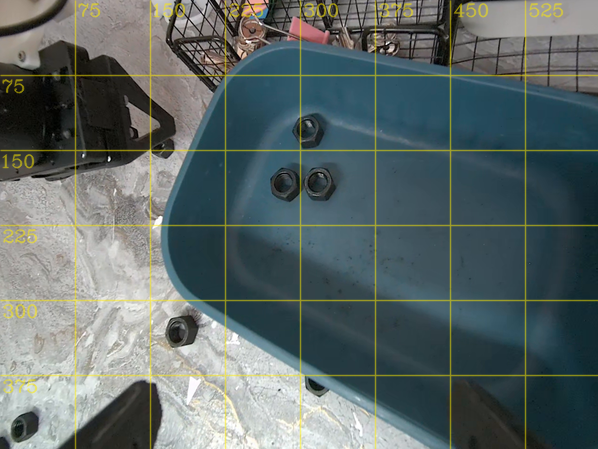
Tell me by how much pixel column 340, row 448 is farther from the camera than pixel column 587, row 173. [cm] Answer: 3cm
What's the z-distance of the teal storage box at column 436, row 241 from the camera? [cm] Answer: 21cm
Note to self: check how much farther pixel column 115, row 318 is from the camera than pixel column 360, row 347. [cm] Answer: 7cm
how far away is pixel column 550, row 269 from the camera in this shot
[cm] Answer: 19cm
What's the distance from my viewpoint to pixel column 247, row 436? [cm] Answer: 23cm
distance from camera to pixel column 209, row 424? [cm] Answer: 24cm
